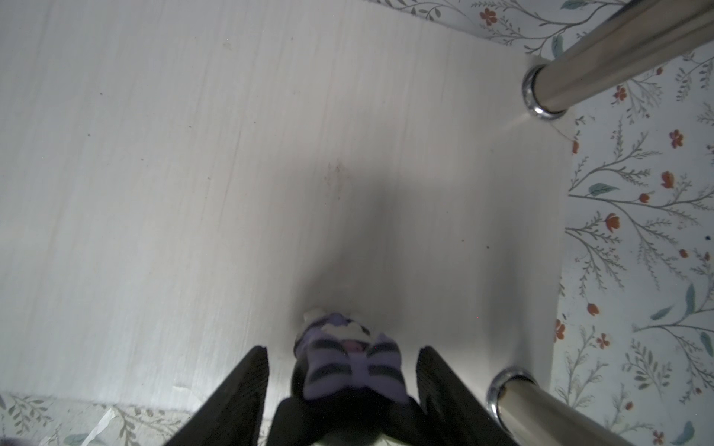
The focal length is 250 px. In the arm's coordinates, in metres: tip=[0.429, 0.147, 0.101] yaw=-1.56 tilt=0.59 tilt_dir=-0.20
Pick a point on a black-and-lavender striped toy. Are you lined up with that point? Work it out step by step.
Black-and-lavender striped toy: at (348, 363)
Where the gripper would land: (341, 360)
Gap right in the image ≈ -0.002 m
Gap up in the image ≈ 0.008 m
Image right, in the arm's axes = (cos(yaw), sin(yaw)) = (cos(-1.56), sin(-1.56)) = (0.011, -1.000)
Image up, in the arm's axes = (-sin(yaw), cos(yaw)) = (1.000, 0.011)
Move = gap right × image right + gap up × image up = -0.002 × (0.011, -1.000) + 0.008 × (1.000, 0.011) = (0.008, 0.002) m
New position = tip + move = (0.429, 0.147) + (0.008, 0.002) = (0.437, 0.149) m
Distance to move = √(0.008² + 0.002²) = 0.008 m
Lined up (within 0.02 m)? 0.008 < 0.02, so yes
